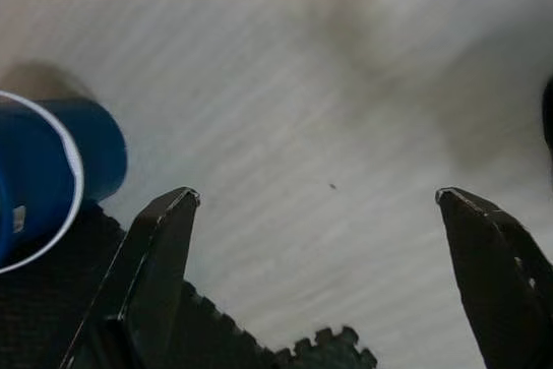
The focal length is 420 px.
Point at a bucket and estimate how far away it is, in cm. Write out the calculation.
Position in the image: (68, 160)
Endpoints: (44, 102), (44, 253)
Apparent size = 253 − 102 = 151 px
Actual size ≈ 23.3 cm
Distance from the camera = focal length × actual size ÷ apparent size = 420 × 23.3 ÷ 151 = 64.8 cm
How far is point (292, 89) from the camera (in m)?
0.633
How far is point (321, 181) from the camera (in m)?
0.647
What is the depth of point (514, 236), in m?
0.082
